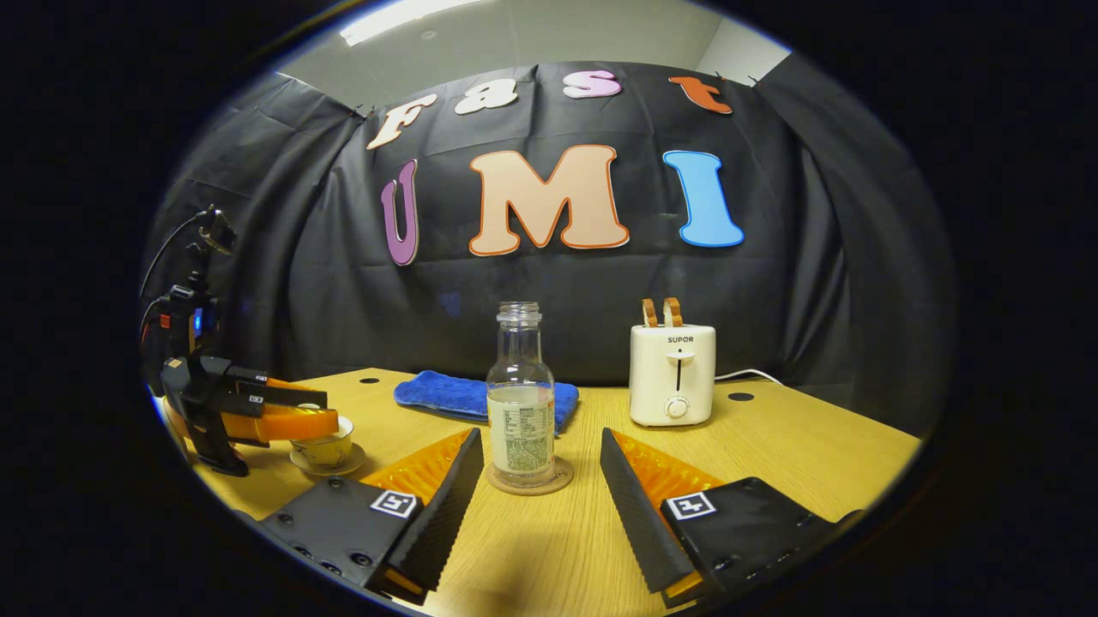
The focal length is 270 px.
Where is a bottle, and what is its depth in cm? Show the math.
Pixel: (520, 378)
Endpoints: (487, 395), (553, 393)
Apparent size = √((553 − 487)² + (395 − 393)²) = 66 px
Real size ≈ 5.6 cm
Depth = focal length × real size ÷ apparent size = 270 × 5.6 ÷ 66 = 22.9 cm
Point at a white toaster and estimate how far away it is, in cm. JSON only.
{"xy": [672, 352], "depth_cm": 34.1}
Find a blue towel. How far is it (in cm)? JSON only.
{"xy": [436, 392], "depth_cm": 43.2}
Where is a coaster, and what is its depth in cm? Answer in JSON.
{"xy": [562, 474], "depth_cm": 24.2}
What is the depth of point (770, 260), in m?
0.480
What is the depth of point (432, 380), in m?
0.533
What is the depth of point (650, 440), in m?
0.315
